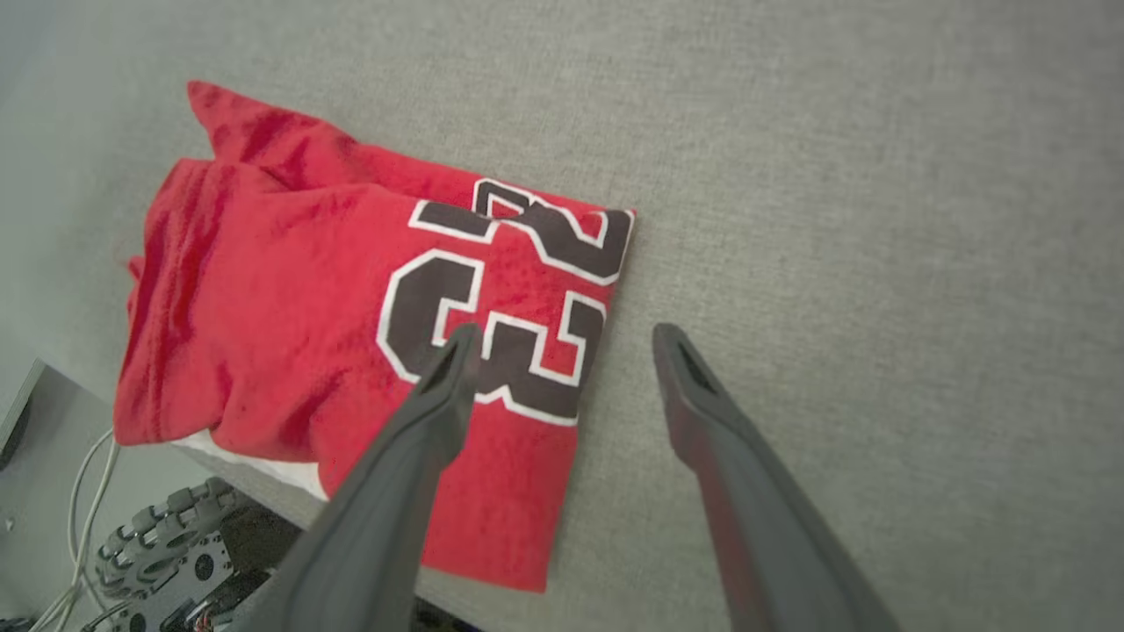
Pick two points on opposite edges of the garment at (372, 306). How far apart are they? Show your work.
Physical size ≈ 14.0 cm
Edges: (321, 480), (417, 160)
Size in pixels = √((417 - 321)² + (480 - 160)²) = 334 px
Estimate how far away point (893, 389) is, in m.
0.142
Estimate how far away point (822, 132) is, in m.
0.165
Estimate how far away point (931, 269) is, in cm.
14.6
